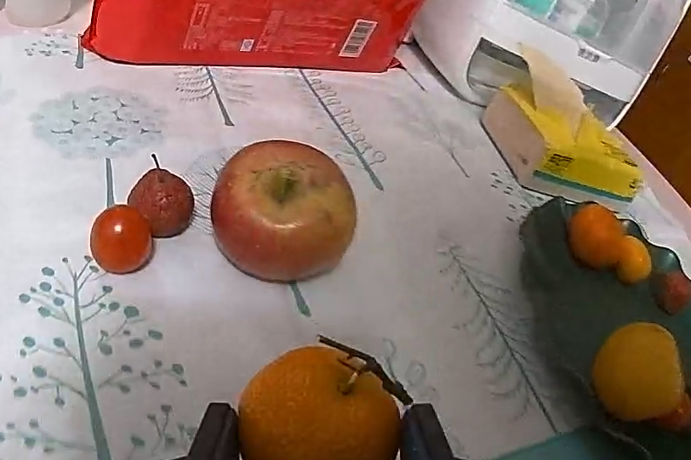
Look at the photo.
To stretch a string straight from the camera to one object, which needs the longer string, the yellow tissue pack @ column 553, row 157 or the small orange fruit @ column 316, row 423?
Answer: The yellow tissue pack.
If you need the shorter item, which of the apple @ column 283, row 207 or the small orange fruit @ column 316, row 423 should you not choose?
Answer: The apple.
If the robot exchanged the positions of the yellow tissue pack @ column 553, row 157 and the small orange fruit @ column 316, row 423, would the yellow tissue pack @ column 553, row 157 appear on the right or left of the small orange fruit @ column 316, row 423?
Answer: Left.
Suppose one were moved onto the camera's line of sight to the other, both keeping their distances. Which of the apple @ column 283, row 207 or the small orange fruit @ column 316, row 423 would do the blocking?
Answer: The small orange fruit.
A gripper starting at the camera moves straight at a fixed speed. Which of the yellow tissue pack @ column 553, row 157 or the apple @ column 283, row 207 takes more time to reach?
Answer: The yellow tissue pack.
If the robot visits the apple @ column 283, row 207 first and then the yellow tissue pack @ column 553, row 157, which way does it travel between them, right or left?
Answer: Right.
